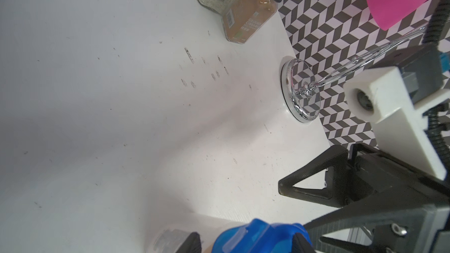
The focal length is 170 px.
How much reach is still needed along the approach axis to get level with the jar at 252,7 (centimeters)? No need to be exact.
Approx. 24 cm.

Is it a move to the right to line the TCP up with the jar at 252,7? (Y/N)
Y.

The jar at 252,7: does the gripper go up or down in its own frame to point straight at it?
Up.

